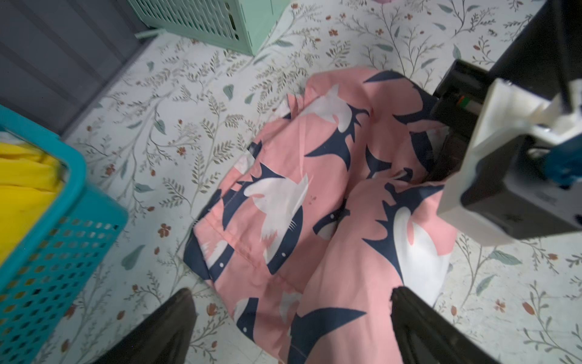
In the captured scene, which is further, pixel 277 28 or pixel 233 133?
pixel 277 28

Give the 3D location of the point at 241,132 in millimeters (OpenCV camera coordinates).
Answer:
(-72, -67, 301)

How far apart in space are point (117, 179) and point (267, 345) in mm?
286

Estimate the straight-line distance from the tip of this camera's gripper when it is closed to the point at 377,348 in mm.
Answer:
64

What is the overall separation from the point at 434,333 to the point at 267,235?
17.4 cm

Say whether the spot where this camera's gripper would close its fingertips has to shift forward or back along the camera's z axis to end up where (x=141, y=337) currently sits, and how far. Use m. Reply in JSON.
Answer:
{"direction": "back", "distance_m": 0.029}

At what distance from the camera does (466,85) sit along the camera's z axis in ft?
0.44

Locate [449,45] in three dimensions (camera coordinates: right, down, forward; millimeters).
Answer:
(255, -204, 326)

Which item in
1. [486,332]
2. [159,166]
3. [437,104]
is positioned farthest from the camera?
[159,166]

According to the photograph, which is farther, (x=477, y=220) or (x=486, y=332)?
(x=486, y=332)

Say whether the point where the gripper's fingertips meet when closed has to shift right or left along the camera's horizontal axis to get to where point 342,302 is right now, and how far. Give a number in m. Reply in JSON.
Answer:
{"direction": "right", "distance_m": 0.032}

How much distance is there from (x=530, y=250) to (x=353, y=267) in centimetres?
23.0

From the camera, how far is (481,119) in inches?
4.41

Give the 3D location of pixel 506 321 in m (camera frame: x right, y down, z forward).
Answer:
(0.210, 0.128, 0.198)

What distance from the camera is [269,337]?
0.618 ft

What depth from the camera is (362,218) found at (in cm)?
15.8

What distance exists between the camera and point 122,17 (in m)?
0.37

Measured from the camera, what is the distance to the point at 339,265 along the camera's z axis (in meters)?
0.14

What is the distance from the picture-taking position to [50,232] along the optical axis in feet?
0.57

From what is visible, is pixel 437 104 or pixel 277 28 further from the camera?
pixel 277 28

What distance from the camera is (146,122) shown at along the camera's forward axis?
1.054 feet

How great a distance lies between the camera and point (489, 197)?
0.290 ft

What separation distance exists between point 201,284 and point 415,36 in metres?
0.47

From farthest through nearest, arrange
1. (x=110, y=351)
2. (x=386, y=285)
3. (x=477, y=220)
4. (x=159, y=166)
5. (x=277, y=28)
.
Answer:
(x=277, y=28), (x=159, y=166), (x=386, y=285), (x=477, y=220), (x=110, y=351)

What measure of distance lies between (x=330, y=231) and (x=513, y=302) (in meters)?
0.19

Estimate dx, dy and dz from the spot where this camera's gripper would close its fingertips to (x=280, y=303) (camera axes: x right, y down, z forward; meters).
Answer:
(-0.010, 0.062, 0.103)

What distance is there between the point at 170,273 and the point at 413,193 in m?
0.27
